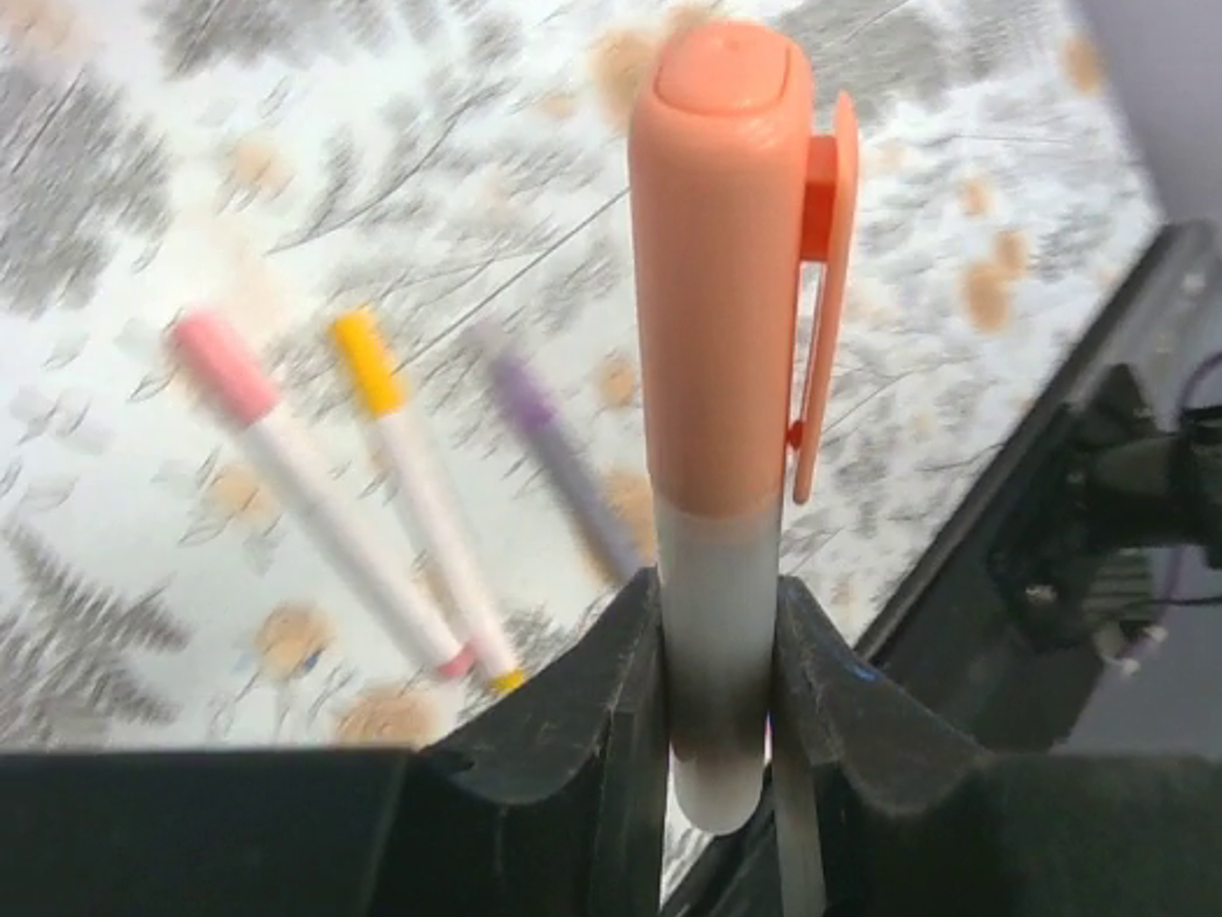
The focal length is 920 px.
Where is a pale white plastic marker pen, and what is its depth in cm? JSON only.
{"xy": [211, 346], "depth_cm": 24.3}
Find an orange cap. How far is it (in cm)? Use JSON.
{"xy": [742, 194], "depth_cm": 7.6}
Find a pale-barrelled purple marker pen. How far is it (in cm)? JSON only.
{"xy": [516, 390], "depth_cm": 30.1}
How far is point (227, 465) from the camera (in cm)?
24.6
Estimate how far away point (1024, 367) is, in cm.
50.2
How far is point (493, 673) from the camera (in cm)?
28.6
